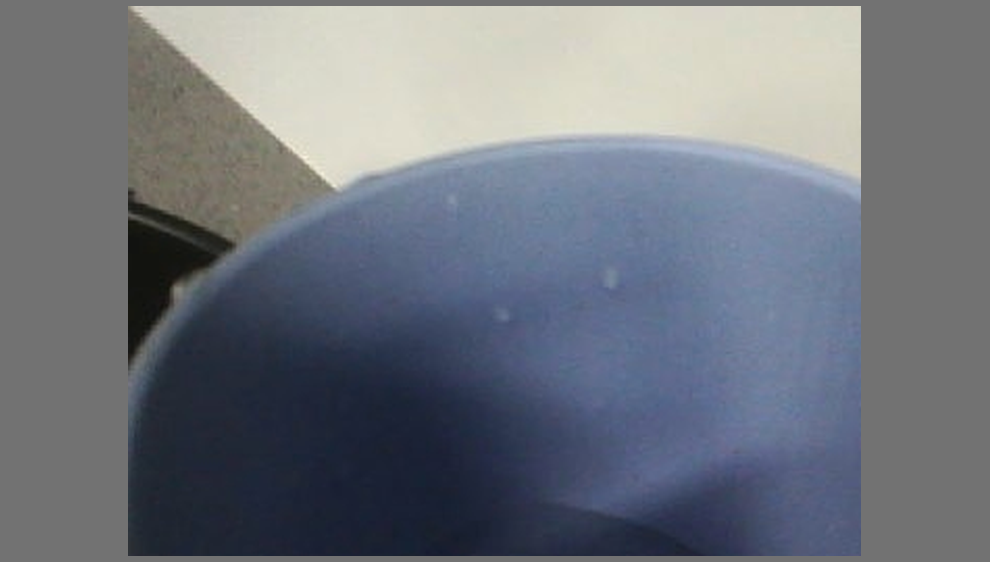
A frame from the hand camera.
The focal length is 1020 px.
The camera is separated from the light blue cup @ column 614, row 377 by 13.7 cm.
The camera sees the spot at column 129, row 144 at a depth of 49.8 cm.
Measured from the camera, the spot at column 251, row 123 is 54.0 cm away.
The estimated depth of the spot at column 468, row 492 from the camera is 13.4 cm.
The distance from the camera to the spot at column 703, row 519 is 14.3 cm.
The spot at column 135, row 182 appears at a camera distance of 47.9 cm.
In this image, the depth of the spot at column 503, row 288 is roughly 12.4 cm.
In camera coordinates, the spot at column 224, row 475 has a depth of 9.9 cm.
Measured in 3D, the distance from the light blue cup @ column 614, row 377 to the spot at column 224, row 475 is 5.6 cm.
